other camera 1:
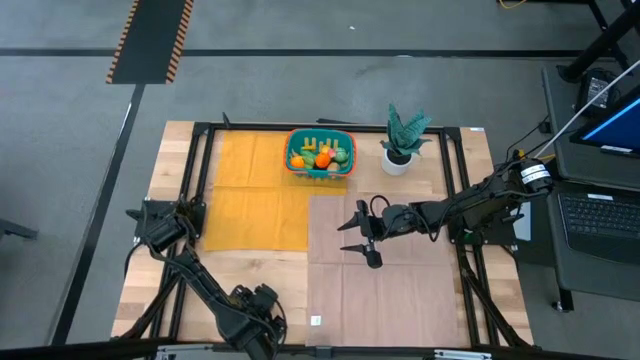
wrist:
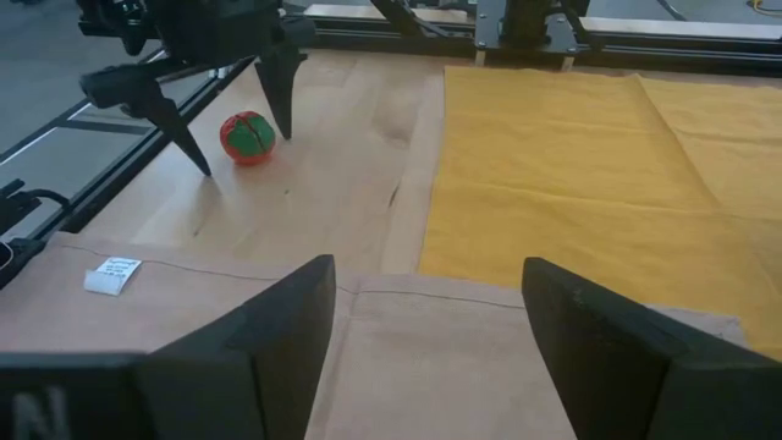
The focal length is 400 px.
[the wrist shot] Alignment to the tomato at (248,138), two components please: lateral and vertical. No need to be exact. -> left: 5 in, then up: 0 in
